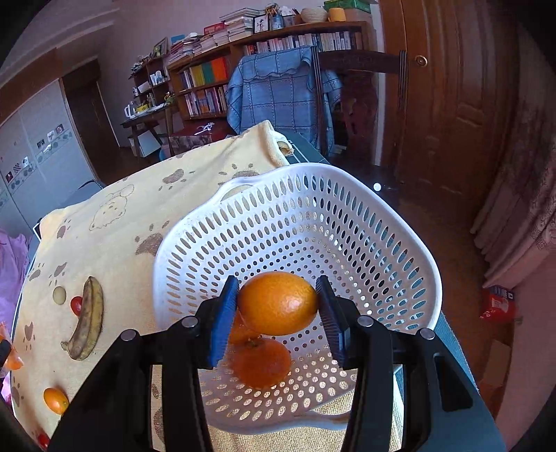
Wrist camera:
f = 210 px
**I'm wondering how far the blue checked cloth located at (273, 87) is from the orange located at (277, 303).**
roughly 109.8 centimetres

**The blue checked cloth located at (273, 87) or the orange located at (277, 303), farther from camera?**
The blue checked cloth is deeper.

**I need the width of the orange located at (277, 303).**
My estimate is 4.2 centimetres.

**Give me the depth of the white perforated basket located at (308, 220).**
About 20.3 centimetres from the camera.

